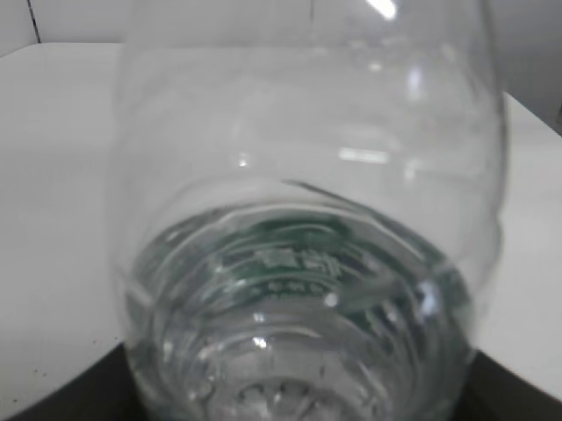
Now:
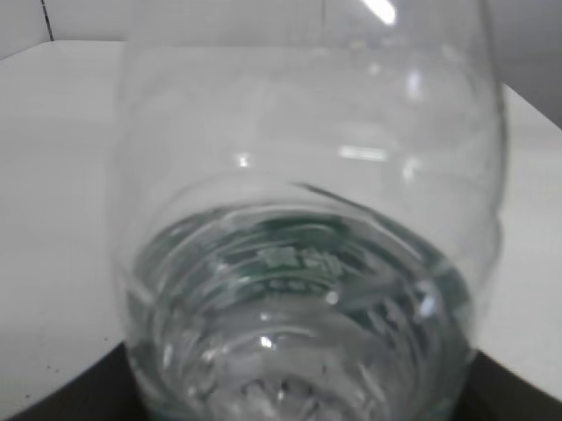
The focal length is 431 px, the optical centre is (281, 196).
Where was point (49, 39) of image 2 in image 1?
[36, 42]
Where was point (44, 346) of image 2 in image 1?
[34, 350]
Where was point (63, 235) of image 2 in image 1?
[52, 237]
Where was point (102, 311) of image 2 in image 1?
[93, 314]
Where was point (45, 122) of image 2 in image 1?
[32, 124]
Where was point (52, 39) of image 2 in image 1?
[39, 42]
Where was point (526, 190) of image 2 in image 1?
[517, 187]
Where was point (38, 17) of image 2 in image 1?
[25, 19]
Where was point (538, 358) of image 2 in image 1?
[533, 353]
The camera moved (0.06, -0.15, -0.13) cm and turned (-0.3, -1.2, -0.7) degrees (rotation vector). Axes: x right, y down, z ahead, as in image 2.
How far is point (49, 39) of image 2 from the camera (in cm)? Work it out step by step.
Same point in image 1: (36, 42)
Lens distortion: small
Corrected for the turn = (36, 42) rotated by (0.3, 1.2, 0.7) degrees = (49, 38)
Parallax in y = 38 - 39 = -1 px, too small to triangulate
Depth by eye ≈ 52.6 cm
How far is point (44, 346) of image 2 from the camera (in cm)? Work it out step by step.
Same point in image 1: (34, 350)
Lens distortion: small
Corrected for the turn = (34, 350) rotated by (0.3, 1.2, 0.7) degrees = (44, 343)
Parallax in y = 343 - 346 = -3 px, too small to triangulate
Depth by eye ≈ 14.9 cm
